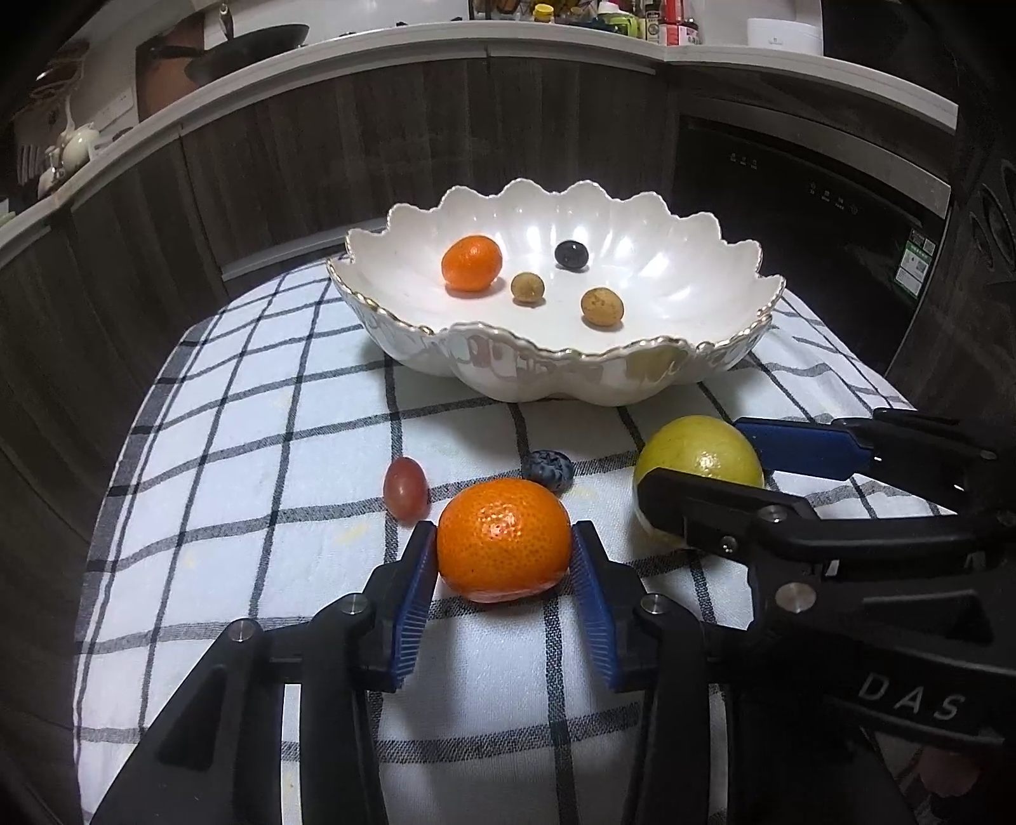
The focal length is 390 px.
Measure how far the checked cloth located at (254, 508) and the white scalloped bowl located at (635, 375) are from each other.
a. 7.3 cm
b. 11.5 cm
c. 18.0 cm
c
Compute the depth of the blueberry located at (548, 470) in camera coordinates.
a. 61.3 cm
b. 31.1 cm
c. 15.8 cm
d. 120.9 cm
c
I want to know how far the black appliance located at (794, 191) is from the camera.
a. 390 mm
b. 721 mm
a
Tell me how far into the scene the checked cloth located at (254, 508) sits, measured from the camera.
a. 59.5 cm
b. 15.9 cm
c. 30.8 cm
b
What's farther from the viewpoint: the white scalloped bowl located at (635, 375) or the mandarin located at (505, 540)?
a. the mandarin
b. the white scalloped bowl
b
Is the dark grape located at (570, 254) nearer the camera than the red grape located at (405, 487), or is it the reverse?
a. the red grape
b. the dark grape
a
